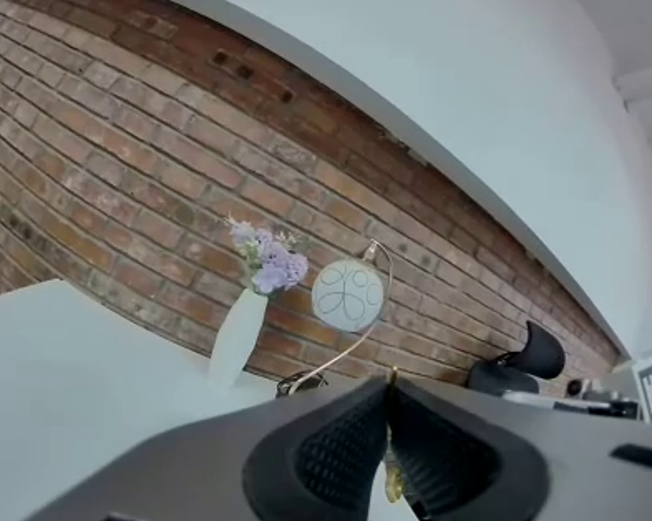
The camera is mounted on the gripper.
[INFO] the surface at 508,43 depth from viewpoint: 48.7cm
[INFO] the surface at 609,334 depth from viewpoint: 95.9cm
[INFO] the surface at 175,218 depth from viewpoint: 53.8cm
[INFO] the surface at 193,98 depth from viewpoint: 51.2cm
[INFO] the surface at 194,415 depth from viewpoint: 39.2cm
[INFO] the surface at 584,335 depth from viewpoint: 97.2cm
